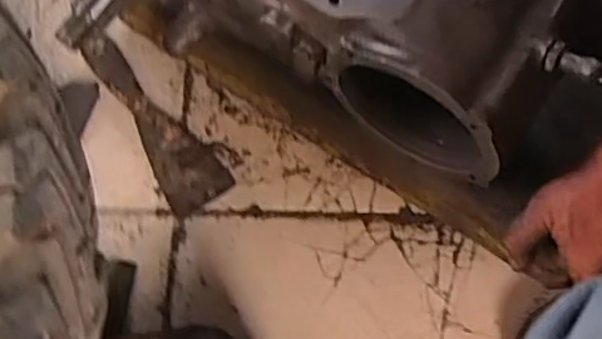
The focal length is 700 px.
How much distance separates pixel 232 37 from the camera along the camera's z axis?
22.32 inches

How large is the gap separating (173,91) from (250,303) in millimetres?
216

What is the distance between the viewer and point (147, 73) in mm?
657

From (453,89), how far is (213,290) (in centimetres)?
26.7

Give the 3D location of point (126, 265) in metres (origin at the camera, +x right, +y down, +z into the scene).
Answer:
(-0.146, 0.081, 0.591)

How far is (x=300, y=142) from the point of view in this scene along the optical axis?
2.069ft

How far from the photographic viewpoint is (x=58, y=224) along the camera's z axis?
44.7 cm

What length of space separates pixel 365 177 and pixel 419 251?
8.0 centimetres

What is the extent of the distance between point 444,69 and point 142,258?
0.994ft

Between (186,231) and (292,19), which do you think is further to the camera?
(186,231)

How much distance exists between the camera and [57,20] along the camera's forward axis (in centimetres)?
68.6

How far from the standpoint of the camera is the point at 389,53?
1.404 ft

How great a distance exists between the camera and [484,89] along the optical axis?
425 mm

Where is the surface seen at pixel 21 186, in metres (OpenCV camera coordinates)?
(-0.162, 0.010, 0.416)

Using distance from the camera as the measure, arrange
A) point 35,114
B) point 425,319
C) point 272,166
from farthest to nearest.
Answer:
point 272,166, point 425,319, point 35,114

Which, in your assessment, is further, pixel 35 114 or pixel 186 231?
pixel 186 231

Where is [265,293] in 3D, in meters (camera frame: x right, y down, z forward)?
(-0.029, 0.101, 0.570)

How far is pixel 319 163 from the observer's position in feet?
2.041

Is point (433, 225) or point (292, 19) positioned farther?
point (433, 225)

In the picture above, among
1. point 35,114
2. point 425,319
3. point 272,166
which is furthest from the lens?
point 272,166

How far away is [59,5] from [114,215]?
0.741 ft

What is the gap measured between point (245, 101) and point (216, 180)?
8.3 cm

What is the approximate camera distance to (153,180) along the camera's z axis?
619mm
